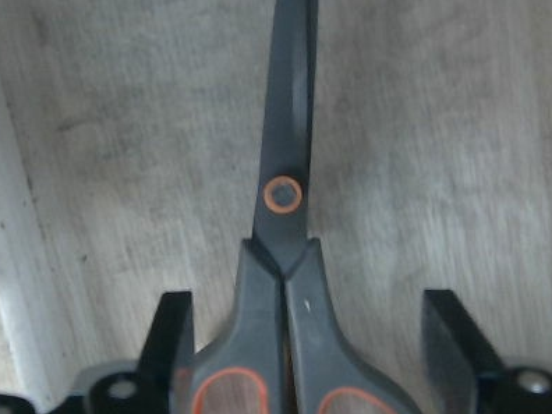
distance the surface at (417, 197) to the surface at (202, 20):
8.4 centimetres
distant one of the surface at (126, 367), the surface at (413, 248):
the surface at (413, 248)
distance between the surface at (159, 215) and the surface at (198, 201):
1.3 centimetres
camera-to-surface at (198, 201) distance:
20.0 centimetres
